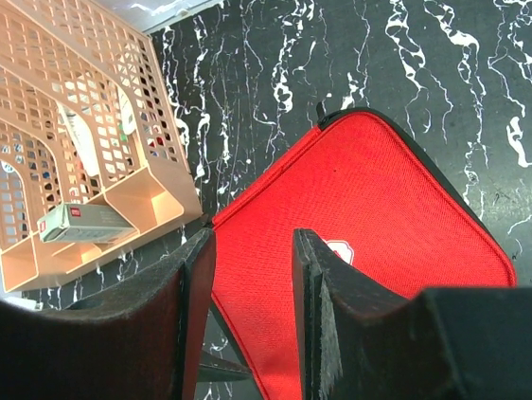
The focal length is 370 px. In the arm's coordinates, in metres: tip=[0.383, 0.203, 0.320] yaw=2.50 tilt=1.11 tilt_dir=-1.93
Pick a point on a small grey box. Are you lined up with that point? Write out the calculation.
Small grey box: pixel (88, 223)
Where the gripper would land if lowered straight down: (368, 243)
Offset right in the picture ≈ -0.345 m
Offset up in the picture ≈ 0.028 m
Picture right, in the arm's axes = (cos(yaw), sin(yaw)) = (cos(2.50), sin(2.50)) = (-0.801, 0.598)
Picture up, in the arm's axes = (-sin(yaw), cos(yaw)) = (-0.598, -0.801)
Move = offset right × picture right + offset up × picture up = -0.345 × (-0.801, 0.598) + 0.028 × (-0.598, -0.801) = (0.260, -0.229) m
Goal = tip + move = (0.383, 0.203) + (0.260, -0.229) = (0.643, -0.026) m
Distance to move = √(0.260² + (-0.229)²) = 0.346 m
Lined up (within 0.02 m)? 0.346 ≥ 0.02, so no
